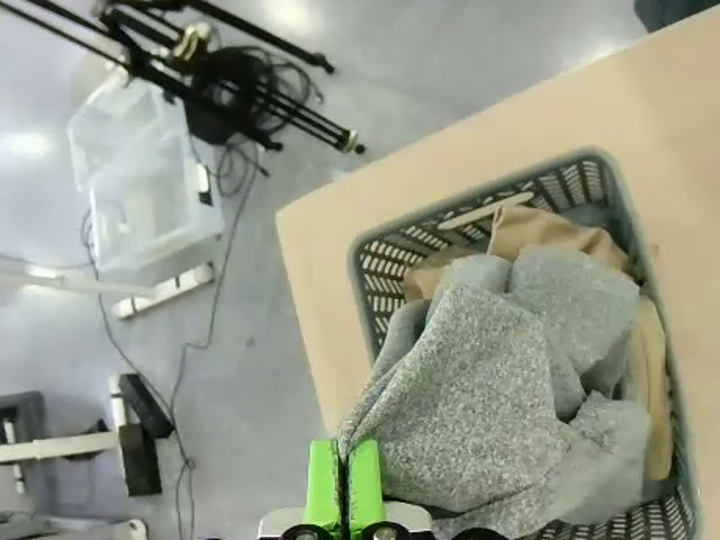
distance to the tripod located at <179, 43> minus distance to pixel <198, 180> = -0.71 m
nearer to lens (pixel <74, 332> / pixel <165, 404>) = pixel <165, 404>
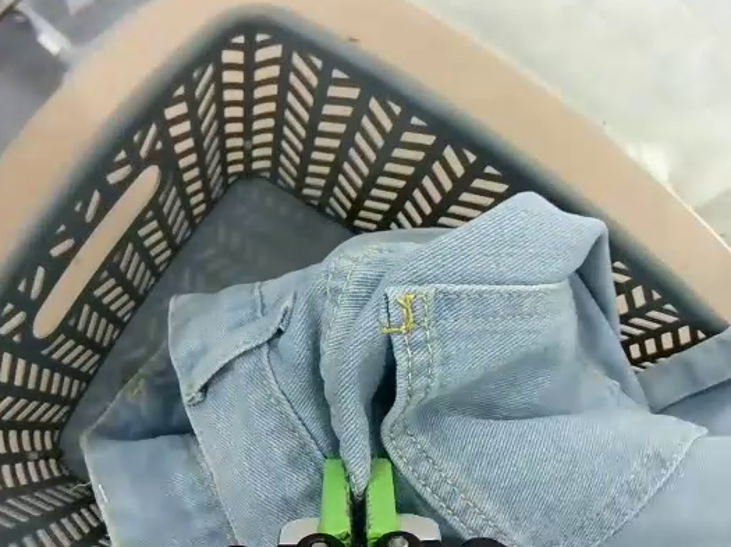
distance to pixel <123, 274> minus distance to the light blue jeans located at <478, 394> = 0.08 m
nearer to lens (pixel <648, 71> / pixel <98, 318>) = pixel <98, 318>
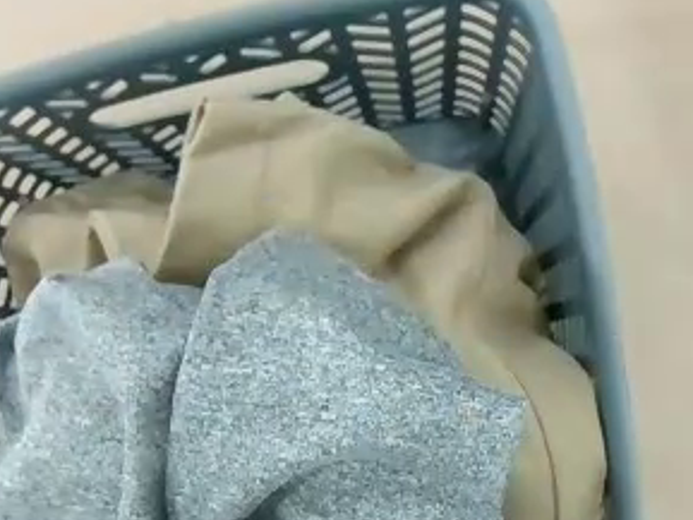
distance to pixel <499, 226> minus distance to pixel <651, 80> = -0.09 m
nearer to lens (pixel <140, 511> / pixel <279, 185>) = pixel <140, 511>
